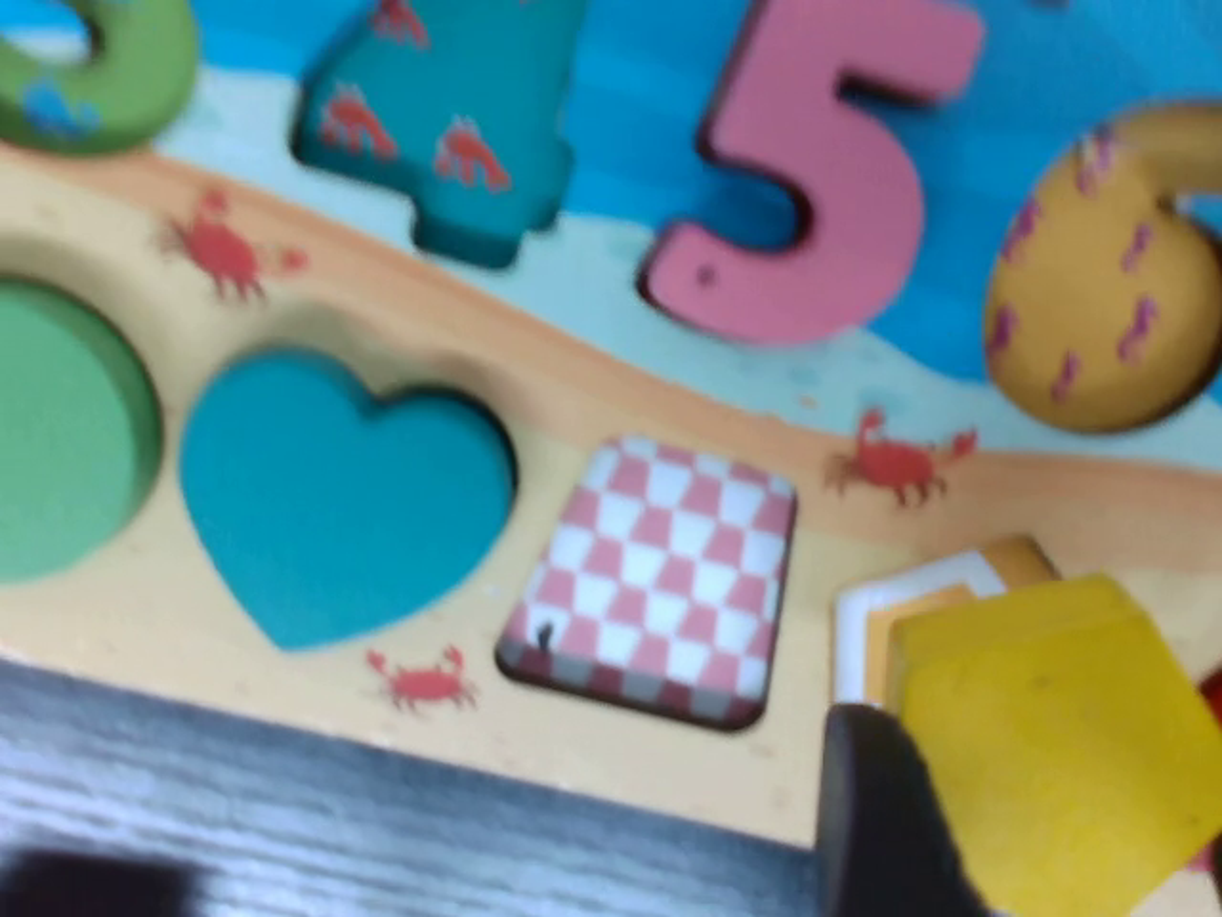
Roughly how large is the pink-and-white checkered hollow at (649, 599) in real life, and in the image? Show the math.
Actual size ≈ 2.7 cm
Edges: (623, 702), (689, 451)
Apparent size = sqrt((689 - 623)^2 + (702 - 451)^2) = 260 px
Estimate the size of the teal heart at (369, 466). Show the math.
Actual size ≈ 2.7 cm
Edges: (207, 548), (482, 410)
Apparent size = sqrt((482 - 207)^2 + (548 - 410)^2) = 308 px
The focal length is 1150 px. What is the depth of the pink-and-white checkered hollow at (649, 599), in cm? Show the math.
Depth = focal length * actual size / apparent size = 1150 * 2.7 / 260 = 11.9 cm
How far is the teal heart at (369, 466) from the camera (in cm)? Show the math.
Depth = focal length * actual size / apparent size = 1150 * 2.7 / 308 = 10.1 cm
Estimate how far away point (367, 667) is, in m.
0.112
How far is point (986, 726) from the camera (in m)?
0.095
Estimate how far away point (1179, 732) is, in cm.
9.3
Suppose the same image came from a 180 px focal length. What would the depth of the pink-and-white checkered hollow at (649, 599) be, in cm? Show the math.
Depth = focal length * actual size / apparent size = 180 * 2.7 / 260 = 1.9 cm
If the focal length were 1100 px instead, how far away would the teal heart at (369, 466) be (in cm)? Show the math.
Depth = focal length * actual size / apparent size = 1100 * 2.7 / 308 = 9.6 cm
